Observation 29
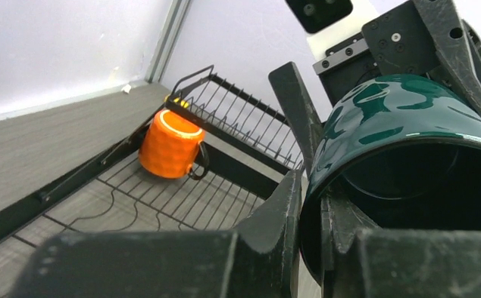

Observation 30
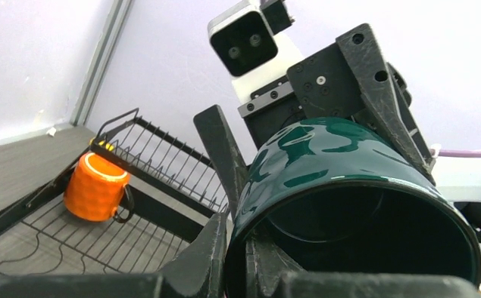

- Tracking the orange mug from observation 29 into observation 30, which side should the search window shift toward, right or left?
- left
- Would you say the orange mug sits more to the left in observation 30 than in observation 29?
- yes
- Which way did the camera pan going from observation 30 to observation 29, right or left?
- left
